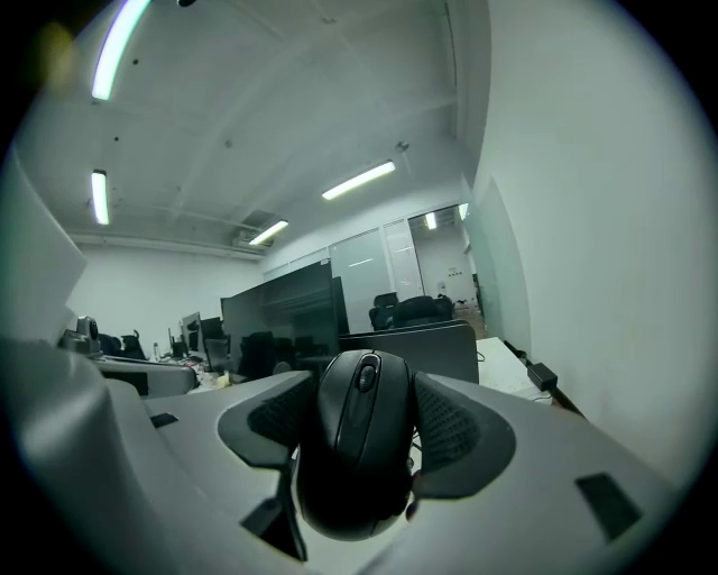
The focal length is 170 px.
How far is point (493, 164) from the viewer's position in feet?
4.99

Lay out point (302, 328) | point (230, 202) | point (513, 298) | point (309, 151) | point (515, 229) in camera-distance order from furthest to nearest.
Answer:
point (230, 202) > point (309, 151) > point (513, 298) > point (515, 229) > point (302, 328)

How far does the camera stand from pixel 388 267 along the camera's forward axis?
3.42 m

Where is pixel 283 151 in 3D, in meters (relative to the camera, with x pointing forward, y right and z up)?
(2.458, -1.436, 2.533)

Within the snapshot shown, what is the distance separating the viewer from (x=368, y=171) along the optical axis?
2.44m

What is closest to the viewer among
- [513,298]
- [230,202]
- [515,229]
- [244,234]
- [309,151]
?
[515,229]

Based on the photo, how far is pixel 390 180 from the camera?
3.36 m

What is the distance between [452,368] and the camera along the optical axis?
397mm

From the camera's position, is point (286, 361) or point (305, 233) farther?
point (305, 233)

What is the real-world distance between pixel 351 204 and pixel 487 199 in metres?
2.81

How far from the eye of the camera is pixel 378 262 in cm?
351.8

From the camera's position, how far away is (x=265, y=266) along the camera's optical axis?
5.12 m

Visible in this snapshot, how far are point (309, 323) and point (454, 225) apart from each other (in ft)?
12.99

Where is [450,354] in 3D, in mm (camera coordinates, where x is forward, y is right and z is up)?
(400, 233, -171)

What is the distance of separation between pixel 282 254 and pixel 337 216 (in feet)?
6.88

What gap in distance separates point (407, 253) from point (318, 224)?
2444 mm

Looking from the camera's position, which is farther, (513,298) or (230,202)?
(230,202)

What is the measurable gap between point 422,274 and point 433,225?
107.7 centimetres

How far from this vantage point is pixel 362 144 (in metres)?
2.70

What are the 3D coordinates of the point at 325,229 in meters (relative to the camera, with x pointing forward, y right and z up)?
(4.079, -0.889, 1.482)

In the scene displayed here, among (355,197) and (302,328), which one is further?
(355,197)

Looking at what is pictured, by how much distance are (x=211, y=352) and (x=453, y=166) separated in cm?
465.4

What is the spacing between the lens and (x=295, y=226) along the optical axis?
14.735 ft
